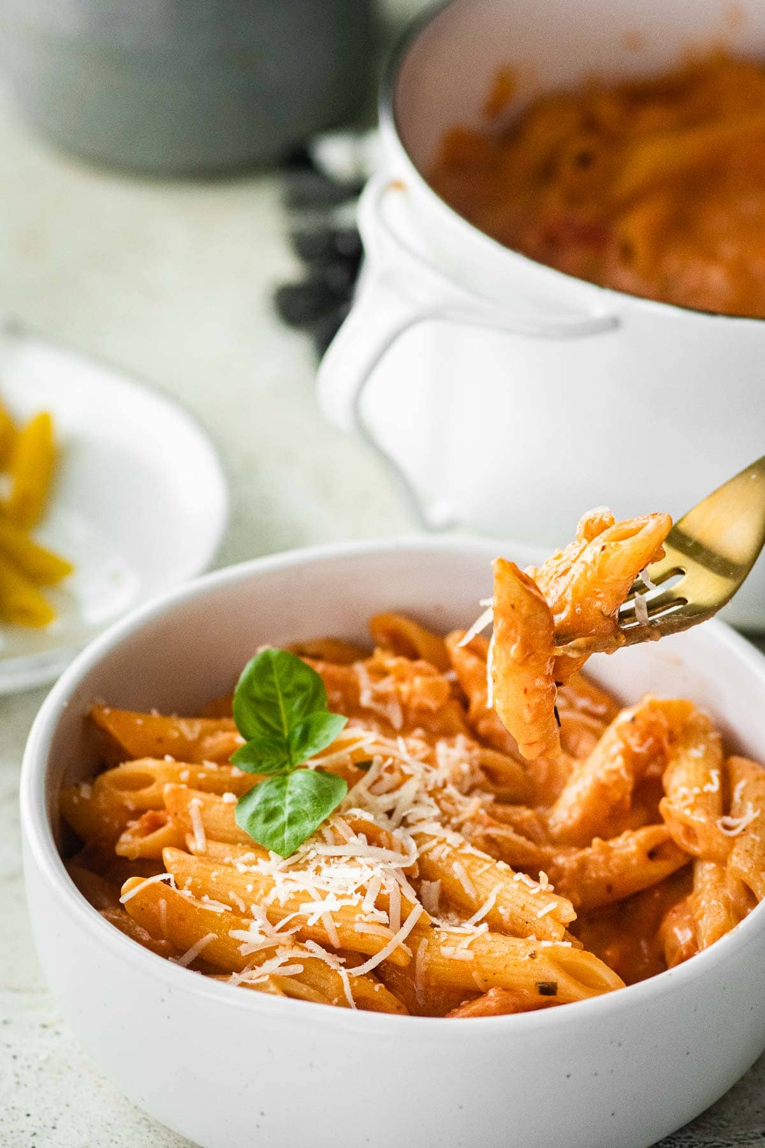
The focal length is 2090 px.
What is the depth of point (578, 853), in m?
0.405
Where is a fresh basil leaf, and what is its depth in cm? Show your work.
Position in the image: (289, 809)
Opposite edges: (245, 830), (344, 780)
Size in the image = sqrt((344 - 245)**2 + (830 - 780)**2) = 111 px
True size ~ 2.1 cm
Depth = focal length * true size / size in the image = 2090 * 2.1 / 111 = 39.5 cm
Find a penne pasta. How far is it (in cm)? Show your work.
Position in the image: (245, 946)
Opposite edges: (122, 895), (404, 1010)
Size in the image = sqrt((404 - 122)**2 + (1010 - 895)**2) = 305 px
True size ~ 5.5 cm
Depth = focal length * true size / size in the image = 2090 * 5.5 / 305 = 37.7 cm
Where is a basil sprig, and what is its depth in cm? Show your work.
Position in the image: (285, 747)
Opposite edges: (280, 651), (289, 855)
Size in the image = sqrt((289 - 280)**2 + (855 - 651)**2) = 204 px
True size ~ 3.9 cm
Depth = focal length * true size / size in the image = 2090 * 3.9 / 204 = 40.0 cm
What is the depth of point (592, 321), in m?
0.438
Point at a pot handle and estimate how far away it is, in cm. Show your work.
Position in the image: (403, 310)
Opposite edges: (386, 465), (403, 186)
Size in the image = sqrt((403 - 386)**2 + (465 - 186)**2) = 280 px
True size ~ 6.2 cm
Depth = focal length * true size / size in the image = 2090 * 6.2 / 280 = 46.3 cm
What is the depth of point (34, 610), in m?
0.515
